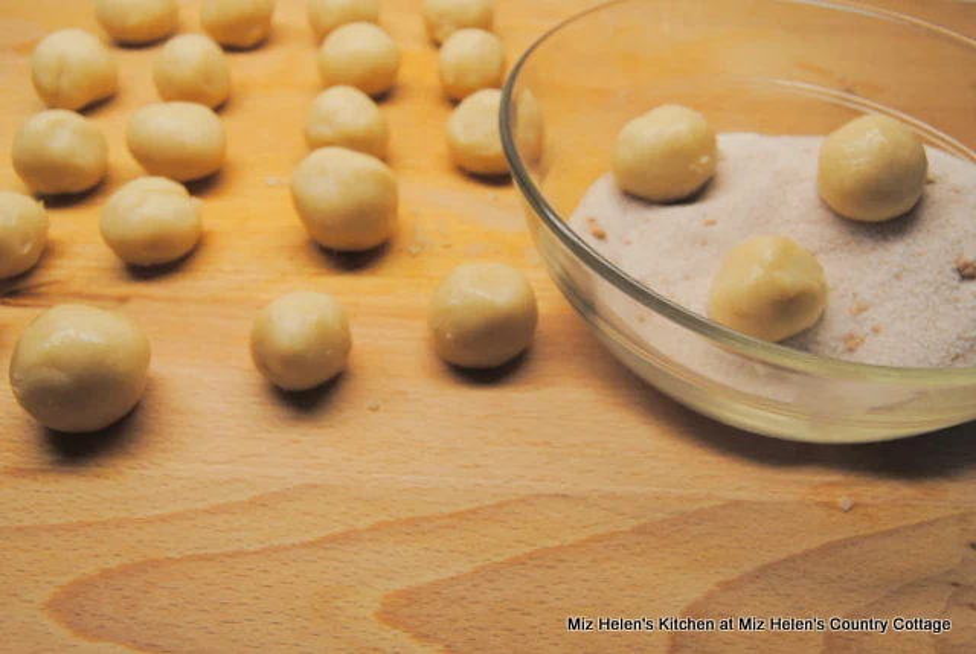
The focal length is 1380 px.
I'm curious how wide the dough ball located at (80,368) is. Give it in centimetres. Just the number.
3.5
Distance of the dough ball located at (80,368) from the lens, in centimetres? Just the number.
33.7
